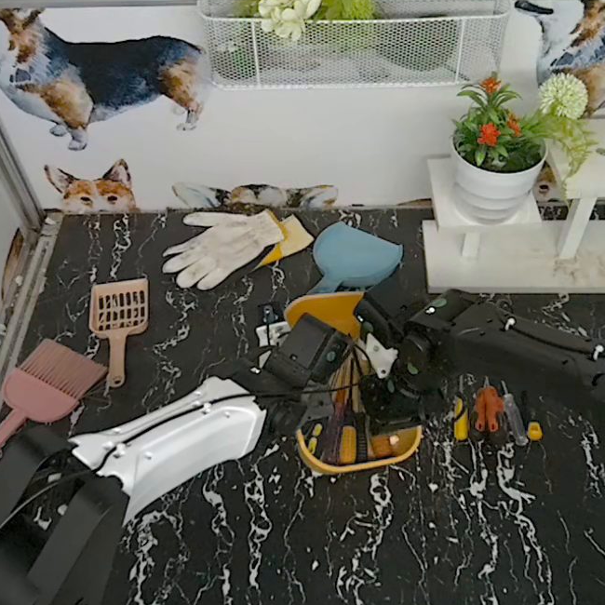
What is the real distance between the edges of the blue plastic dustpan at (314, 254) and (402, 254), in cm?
15.1
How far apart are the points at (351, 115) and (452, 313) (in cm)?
51.3
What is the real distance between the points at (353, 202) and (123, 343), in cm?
48.1
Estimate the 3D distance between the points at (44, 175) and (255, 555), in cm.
74.4
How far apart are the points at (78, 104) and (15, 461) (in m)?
0.77
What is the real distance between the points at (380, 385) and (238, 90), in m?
0.43
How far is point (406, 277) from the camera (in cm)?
114.5
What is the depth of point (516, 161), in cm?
93.6
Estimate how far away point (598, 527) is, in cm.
88.2
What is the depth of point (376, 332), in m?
0.81
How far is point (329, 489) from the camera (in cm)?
91.7
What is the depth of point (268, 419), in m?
0.63
